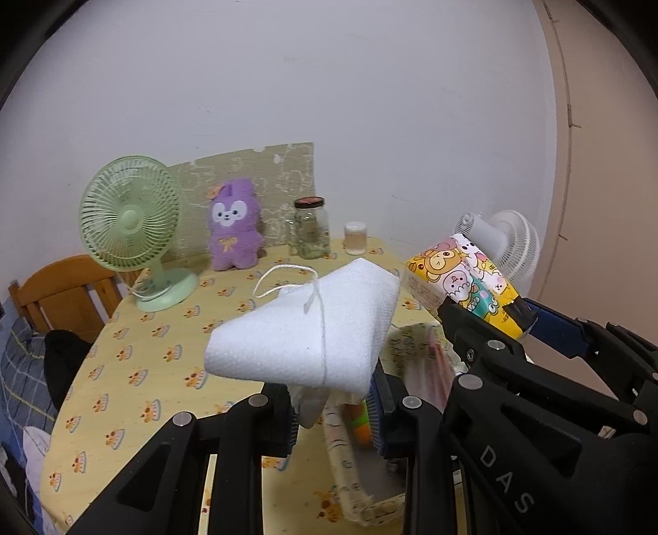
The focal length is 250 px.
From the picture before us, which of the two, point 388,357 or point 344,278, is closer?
point 344,278

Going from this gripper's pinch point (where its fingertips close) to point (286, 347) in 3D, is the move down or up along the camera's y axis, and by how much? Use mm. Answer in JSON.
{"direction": "up", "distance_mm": 19}

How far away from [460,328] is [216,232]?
0.58 m

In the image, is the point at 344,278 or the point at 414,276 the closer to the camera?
the point at 344,278

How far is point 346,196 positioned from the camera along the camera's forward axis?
0.67 metres

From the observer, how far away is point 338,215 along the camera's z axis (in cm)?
69.6

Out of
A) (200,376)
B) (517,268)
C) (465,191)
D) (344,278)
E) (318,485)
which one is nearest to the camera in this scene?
(344,278)

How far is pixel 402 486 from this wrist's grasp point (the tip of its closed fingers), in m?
0.16

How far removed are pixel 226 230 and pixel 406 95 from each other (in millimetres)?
611

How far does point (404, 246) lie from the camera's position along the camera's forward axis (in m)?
0.79

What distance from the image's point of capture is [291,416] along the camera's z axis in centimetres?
7.3

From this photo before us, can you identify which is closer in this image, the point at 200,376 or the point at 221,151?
the point at 200,376

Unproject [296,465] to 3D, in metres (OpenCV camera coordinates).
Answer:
(-0.036, 0.180, 0.211)

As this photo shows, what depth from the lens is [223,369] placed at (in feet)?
0.20

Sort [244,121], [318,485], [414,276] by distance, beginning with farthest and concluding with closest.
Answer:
[244,121]
[318,485]
[414,276]

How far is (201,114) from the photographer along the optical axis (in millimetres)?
467

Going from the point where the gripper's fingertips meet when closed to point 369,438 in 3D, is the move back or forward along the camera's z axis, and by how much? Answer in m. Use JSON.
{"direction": "forward", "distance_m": 0.076}

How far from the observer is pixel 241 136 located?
529 millimetres

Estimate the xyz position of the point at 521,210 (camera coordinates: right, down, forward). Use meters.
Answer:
(0.790, -0.325, 0.806)

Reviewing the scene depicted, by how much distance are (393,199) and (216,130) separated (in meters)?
0.53

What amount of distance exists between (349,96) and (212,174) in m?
0.41

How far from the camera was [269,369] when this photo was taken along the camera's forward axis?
0.204 feet

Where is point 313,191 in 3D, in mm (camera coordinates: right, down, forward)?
(-49, -257, 647)

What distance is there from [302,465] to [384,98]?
0.79 m

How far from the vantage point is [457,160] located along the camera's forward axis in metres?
0.67

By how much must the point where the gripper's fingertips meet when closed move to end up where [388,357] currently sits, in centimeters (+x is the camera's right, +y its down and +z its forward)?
(5.5, 3.4, 10.8)

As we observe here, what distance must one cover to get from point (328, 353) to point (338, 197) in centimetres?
65.5
